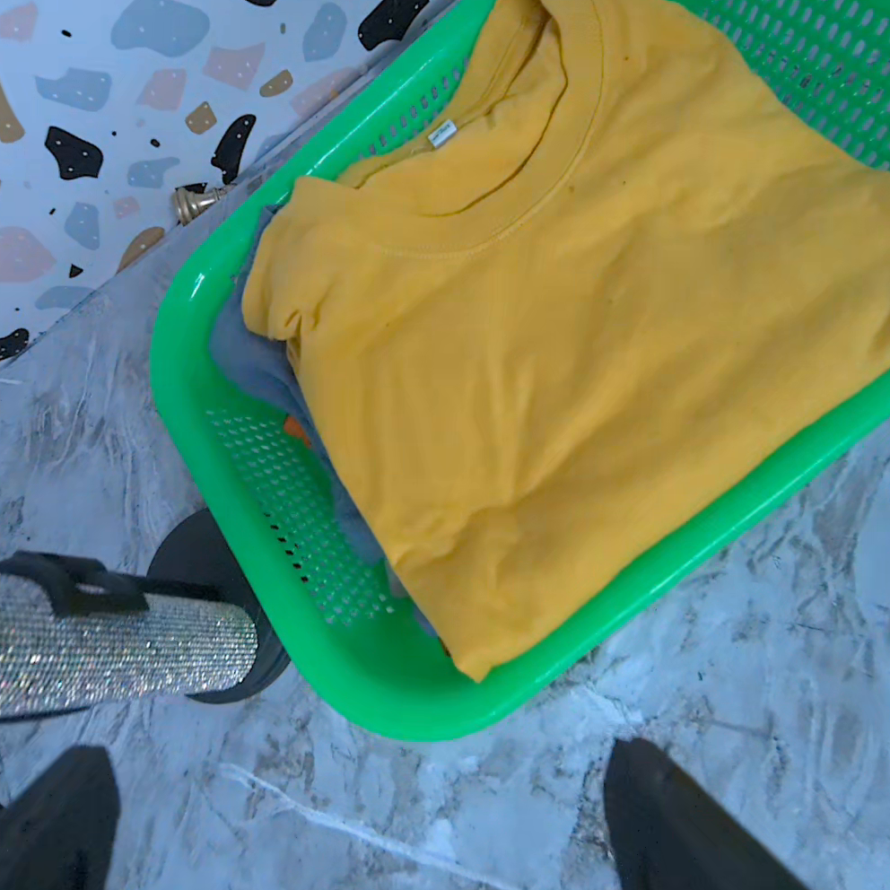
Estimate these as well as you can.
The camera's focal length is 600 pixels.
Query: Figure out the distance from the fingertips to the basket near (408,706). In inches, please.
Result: ~6.3 in.
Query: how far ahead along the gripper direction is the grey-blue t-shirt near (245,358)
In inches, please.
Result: ~9.0 in.
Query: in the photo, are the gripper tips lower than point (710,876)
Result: No.
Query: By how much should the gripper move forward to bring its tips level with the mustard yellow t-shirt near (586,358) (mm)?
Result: ~182 mm.
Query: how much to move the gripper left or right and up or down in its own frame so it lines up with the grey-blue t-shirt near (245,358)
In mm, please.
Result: 61 mm to the left; 23 mm down.
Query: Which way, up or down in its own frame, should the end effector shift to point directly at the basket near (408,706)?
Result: Down.
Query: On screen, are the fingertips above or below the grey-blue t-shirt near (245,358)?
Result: Below.
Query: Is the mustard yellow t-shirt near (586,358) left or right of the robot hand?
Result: Right.
